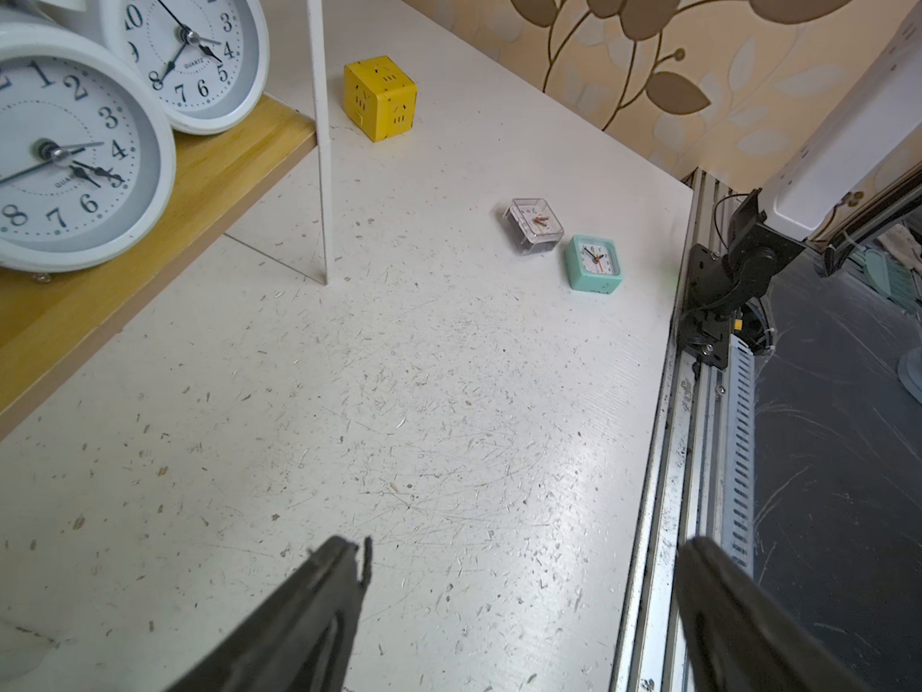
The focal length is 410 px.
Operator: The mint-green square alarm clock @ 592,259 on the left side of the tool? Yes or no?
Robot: No.
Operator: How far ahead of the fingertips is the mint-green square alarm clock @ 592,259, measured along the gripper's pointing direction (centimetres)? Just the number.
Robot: 41.2
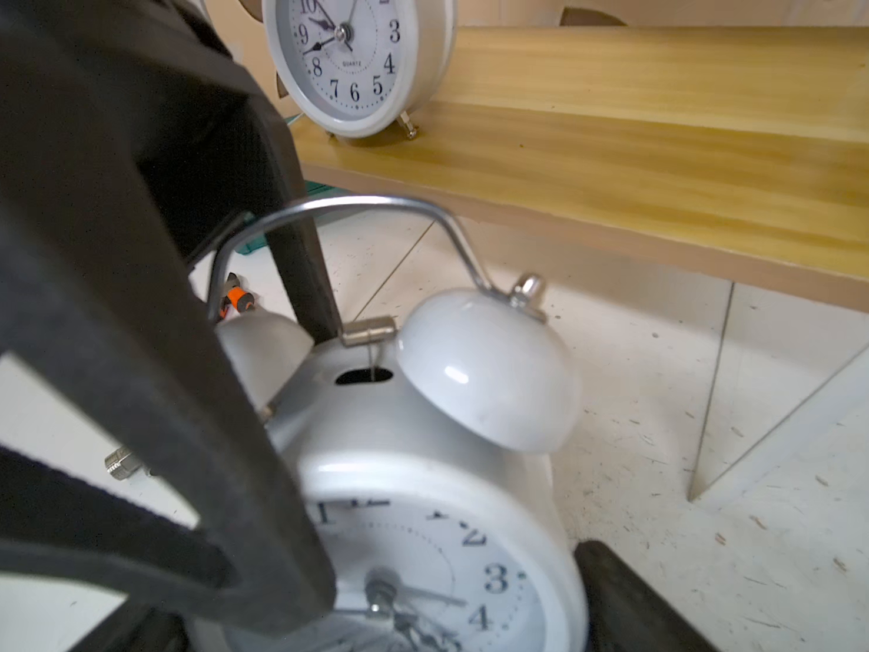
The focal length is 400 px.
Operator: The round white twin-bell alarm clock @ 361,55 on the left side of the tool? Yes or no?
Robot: Yes.
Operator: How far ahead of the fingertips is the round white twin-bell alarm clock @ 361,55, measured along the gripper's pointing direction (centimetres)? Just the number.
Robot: 16.0
